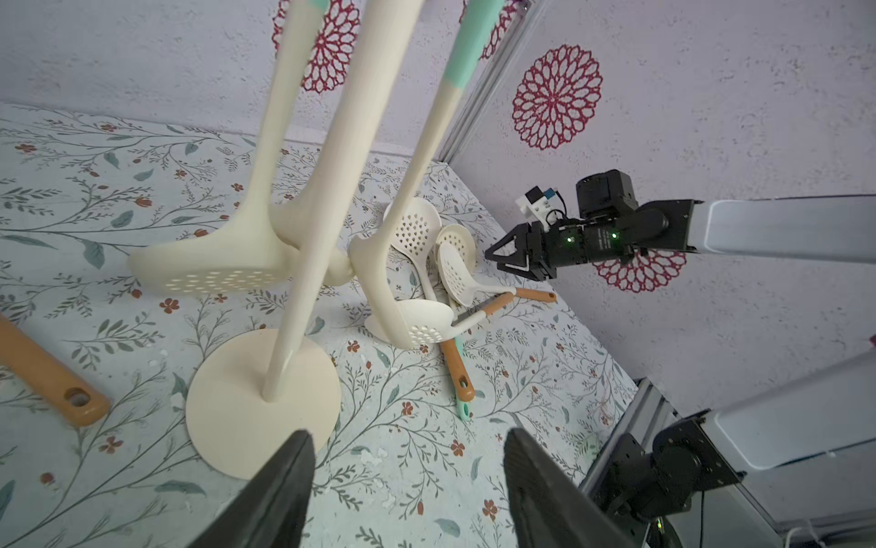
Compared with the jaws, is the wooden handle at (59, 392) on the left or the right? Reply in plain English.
I'd say left.
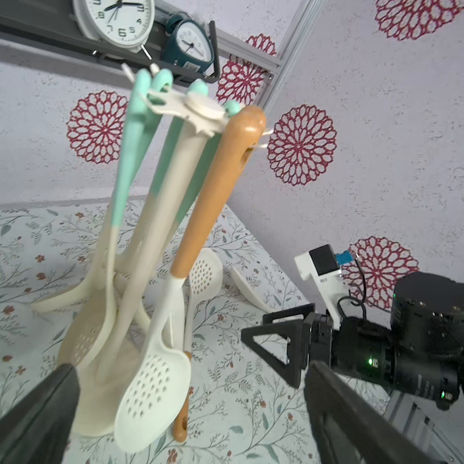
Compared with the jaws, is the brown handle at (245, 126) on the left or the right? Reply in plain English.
I'd say right.
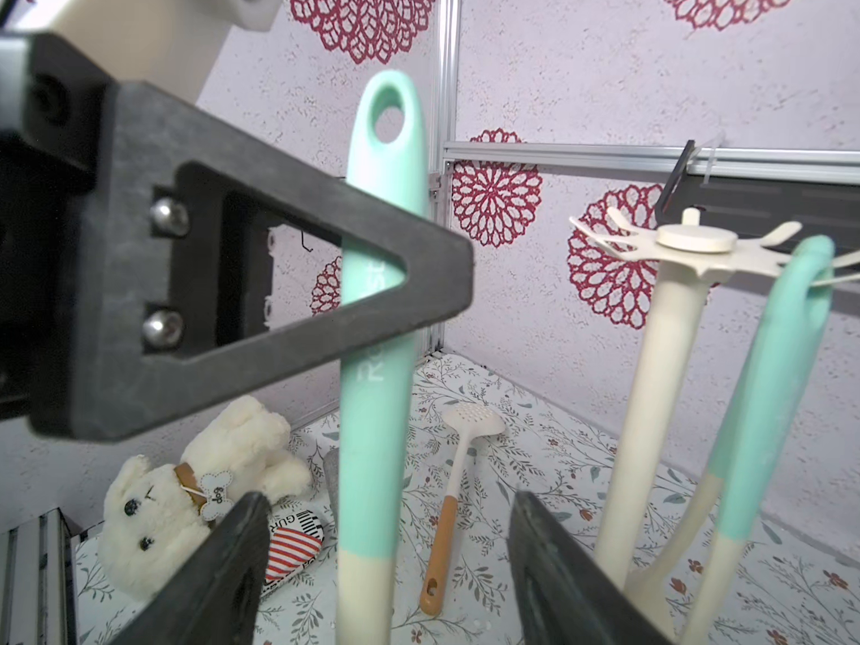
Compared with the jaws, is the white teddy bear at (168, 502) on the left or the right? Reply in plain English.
I'd say left.
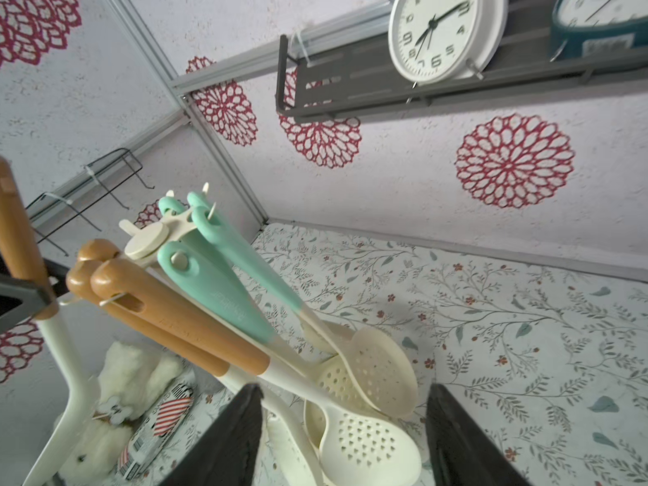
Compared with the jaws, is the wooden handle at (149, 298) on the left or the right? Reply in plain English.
I'd say left.
